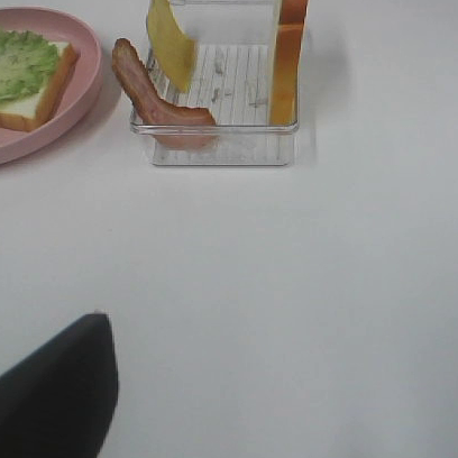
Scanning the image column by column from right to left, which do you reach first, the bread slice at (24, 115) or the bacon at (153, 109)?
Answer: The bacon
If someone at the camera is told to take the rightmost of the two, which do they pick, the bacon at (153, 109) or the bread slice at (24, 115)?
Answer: The bacon
